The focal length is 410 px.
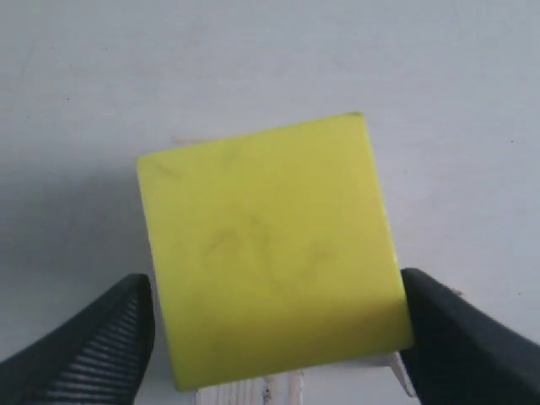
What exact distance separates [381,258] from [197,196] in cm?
4.8

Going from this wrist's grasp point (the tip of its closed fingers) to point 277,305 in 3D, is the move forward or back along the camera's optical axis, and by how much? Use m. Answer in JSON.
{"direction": "back", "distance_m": 0.020}

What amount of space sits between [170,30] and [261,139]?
0.184 metres

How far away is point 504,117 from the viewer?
0.785 feet

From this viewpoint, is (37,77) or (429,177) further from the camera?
(37,77)

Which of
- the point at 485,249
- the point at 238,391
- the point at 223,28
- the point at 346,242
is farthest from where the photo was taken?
the point at 223,28

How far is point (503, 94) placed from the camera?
240mm

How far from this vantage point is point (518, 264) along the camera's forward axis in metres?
0.233

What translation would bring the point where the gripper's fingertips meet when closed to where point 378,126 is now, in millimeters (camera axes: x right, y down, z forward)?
(63, -69, 124)

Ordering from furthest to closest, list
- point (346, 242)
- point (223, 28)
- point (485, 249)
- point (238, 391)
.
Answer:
point (223, 28)
point (485, 249)
point (238, 391)
point (346, 242)

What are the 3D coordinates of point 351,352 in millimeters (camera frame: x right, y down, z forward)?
(20, 39, 99)

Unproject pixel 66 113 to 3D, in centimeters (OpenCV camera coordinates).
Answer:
(-12.4, -4.5, 25.8)

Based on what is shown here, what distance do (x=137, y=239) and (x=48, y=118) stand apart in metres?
0.094

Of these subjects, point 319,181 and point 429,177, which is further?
point 429,177

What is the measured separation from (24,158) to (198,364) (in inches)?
8.44

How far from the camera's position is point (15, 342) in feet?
0.820

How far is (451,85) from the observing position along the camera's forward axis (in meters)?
0.243

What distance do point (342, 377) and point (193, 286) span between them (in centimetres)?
16.9

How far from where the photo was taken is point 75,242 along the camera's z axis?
25.2 centimetres

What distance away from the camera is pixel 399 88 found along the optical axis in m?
0.245

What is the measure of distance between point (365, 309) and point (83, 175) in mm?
209

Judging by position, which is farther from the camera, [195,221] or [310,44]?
[310,44]

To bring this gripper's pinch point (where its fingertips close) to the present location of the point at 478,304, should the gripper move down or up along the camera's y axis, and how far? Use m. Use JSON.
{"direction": "down", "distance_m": 0.032}

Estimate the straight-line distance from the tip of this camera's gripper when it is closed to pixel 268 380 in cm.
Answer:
9.0

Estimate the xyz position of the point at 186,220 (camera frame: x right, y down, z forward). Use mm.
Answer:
(-20, 9, 104)

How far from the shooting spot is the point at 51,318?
0.819 ft

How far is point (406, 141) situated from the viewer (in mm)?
242
